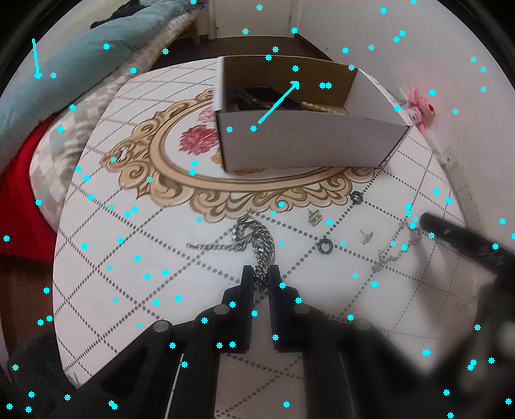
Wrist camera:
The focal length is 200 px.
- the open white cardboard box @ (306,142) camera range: 15.2 cm
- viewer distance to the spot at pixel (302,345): 6.5 cm
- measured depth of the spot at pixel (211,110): 21.6 cm
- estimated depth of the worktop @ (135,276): 13.7 cm
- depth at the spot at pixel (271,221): 16.3 cm
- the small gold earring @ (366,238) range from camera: 16.1 cm
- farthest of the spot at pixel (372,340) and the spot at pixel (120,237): the spot at pixel (120,237)
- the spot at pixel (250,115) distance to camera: 12.2 cm
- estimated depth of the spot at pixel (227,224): 16.0 cm
